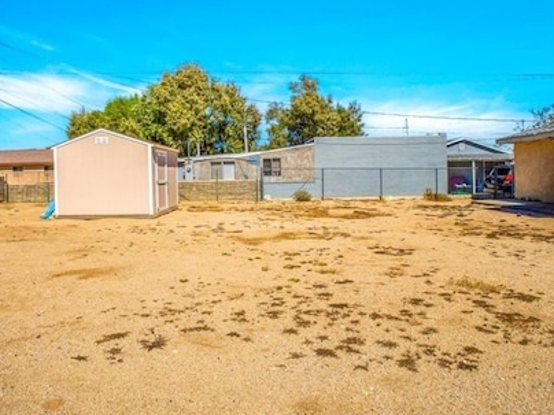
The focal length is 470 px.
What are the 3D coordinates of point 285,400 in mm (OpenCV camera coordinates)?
(50, 1289, 3283)

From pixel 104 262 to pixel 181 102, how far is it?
98.2ft

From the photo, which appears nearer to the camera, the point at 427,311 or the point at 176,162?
the point at 427,311

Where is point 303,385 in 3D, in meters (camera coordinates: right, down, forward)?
(0.18, 1.26, 3.50)

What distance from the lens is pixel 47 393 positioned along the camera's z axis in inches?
129

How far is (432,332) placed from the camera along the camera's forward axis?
15.2 feet

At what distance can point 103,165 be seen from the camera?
54.4 feet

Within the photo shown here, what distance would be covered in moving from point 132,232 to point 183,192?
12891 millimetres

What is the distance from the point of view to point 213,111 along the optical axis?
128 ft

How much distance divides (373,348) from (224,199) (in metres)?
21.9

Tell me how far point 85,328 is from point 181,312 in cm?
102

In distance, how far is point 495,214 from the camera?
16.3m

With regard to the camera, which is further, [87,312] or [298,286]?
[298,286]

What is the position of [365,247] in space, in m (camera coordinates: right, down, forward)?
(1.75, 0.78, 9.77)

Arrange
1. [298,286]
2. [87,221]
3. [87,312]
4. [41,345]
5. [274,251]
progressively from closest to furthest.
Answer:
[41,345] → [87,312] → [298,286] → [274,251] → [87,221]

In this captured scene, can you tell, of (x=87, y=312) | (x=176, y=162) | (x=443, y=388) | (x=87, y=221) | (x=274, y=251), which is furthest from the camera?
(x=176, y=162)

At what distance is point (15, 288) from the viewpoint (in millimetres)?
6241

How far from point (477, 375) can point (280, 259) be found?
16.2 ft

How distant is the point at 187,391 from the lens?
3382 mm

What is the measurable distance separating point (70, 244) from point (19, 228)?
4.40 meters

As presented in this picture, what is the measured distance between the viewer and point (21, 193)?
24.7 metres

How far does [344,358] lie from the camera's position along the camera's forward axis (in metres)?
3.99

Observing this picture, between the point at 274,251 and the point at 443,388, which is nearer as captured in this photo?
the point at 443,388
